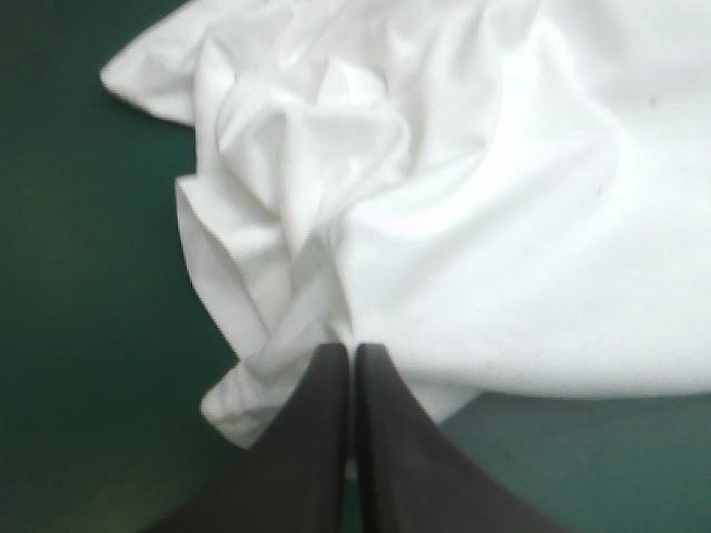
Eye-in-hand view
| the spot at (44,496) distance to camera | 22.3 centimetres |
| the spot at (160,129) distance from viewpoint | 27.1 centimetres |
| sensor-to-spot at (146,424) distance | 22.9 centimetres |
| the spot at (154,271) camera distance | 24.9 centimetres |
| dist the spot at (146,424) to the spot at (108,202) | 10.4 centimetres |
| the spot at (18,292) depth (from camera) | 25.0 centimetres |
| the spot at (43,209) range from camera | 26.2 centimetres |
